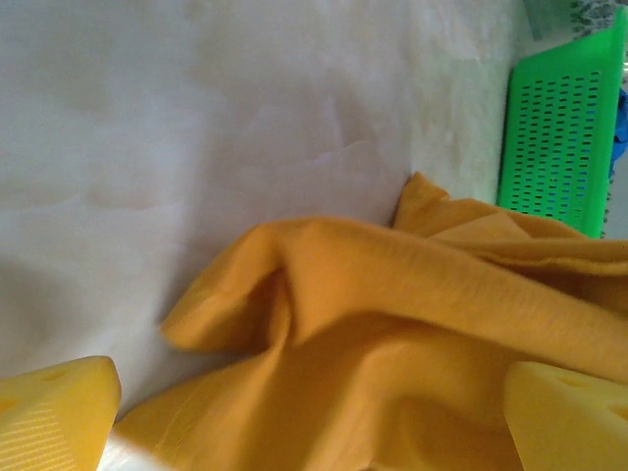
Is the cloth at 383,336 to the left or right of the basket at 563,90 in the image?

Left

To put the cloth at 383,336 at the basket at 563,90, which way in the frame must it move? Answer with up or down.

Up

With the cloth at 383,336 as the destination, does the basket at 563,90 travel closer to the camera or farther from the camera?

Closer

